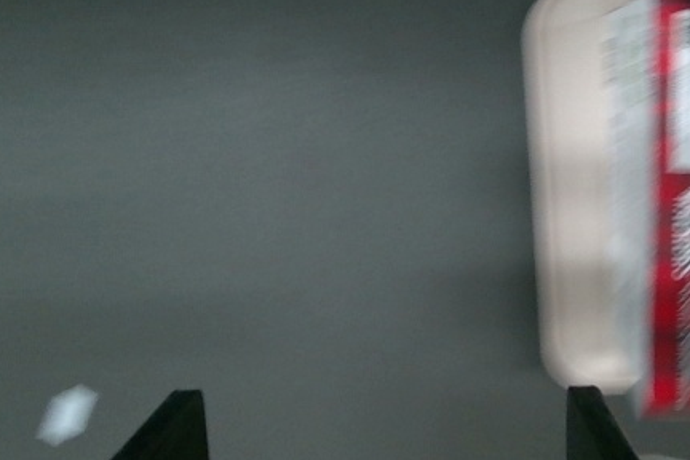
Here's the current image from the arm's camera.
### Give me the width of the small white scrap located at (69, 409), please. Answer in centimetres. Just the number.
3.1

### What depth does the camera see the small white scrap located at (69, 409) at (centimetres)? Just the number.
45.2

